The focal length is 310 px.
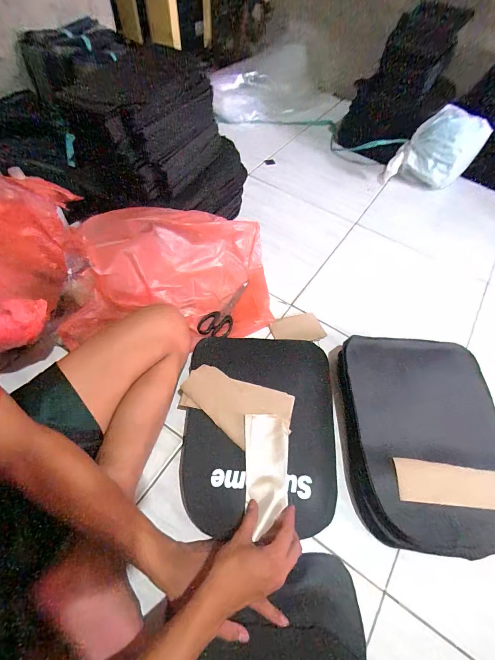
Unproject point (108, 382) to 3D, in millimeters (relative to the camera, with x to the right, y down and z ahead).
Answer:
(-225, 87, 489)

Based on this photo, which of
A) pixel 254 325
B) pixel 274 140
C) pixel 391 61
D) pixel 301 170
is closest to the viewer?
pixel 254 325

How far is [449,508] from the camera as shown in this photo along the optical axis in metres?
0.46

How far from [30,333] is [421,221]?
119.1 centimetres

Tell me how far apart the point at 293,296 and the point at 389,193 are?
1.788ft

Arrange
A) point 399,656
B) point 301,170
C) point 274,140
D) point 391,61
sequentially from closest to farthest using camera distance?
point 399,656, point 391,61, point 301,170, point 274,140

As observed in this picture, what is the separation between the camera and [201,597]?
14.06 inches

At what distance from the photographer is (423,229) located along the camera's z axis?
1.10 m

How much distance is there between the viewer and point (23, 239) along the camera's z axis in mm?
505

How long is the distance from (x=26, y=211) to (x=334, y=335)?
61.8cm

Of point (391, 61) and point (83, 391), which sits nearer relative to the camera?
point (83, 391)

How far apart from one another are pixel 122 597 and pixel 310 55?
135.3 centimetres

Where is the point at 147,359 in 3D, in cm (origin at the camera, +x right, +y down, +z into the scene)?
(-17.2, 5.2, 52.2)

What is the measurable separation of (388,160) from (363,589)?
43.91 inches

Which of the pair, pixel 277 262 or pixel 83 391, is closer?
pixel 83 391

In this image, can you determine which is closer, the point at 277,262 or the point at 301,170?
the point at 277,262

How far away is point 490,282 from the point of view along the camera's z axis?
32.08 inches

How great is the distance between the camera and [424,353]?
58.2 cm

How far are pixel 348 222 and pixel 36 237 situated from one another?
30.32 inches

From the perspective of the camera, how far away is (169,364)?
55.7 centimetres

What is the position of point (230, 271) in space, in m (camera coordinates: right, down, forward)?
(-0.042, -0.137, 0.737)

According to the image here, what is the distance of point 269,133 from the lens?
1.13m

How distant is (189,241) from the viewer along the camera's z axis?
67.4 cm
